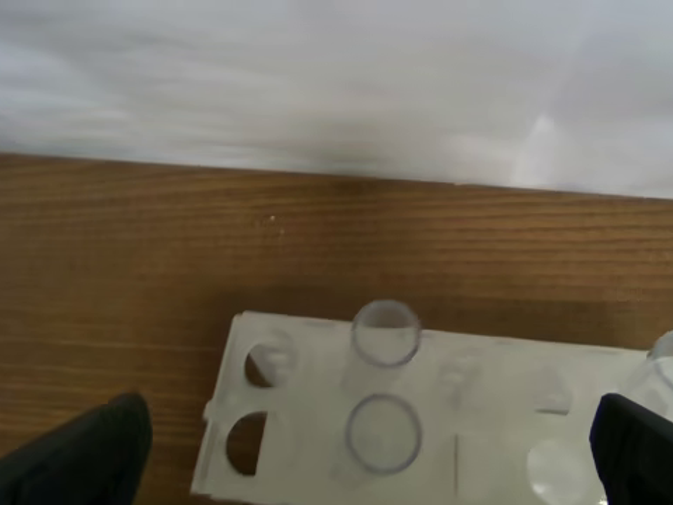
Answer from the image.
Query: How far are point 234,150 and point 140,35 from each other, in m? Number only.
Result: 0.085
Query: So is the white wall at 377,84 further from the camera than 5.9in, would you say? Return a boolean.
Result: true
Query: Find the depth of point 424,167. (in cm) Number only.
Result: 28.8
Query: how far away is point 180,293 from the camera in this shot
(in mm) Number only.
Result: 264
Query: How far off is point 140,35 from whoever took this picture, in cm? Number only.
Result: 23.6
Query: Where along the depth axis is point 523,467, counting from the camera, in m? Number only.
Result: 0.133
